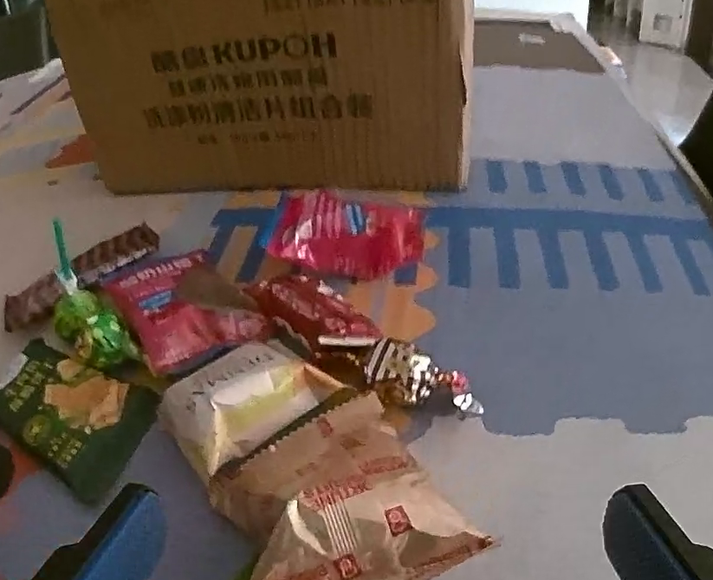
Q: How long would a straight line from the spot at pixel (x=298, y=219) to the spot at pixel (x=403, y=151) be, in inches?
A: It comes to 3.0 inches.
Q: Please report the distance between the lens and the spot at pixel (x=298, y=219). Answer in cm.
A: Depth: 23.4 centimeters.
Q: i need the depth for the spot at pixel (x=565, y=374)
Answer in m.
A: Roughly 0.191 meters from the viewpoint.
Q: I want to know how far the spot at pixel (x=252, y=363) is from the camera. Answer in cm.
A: Around 17.6 centimeters.
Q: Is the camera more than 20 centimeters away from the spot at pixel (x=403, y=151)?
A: Yes.
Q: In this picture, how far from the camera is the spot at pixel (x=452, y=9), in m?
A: It's about 0.215 meters away.
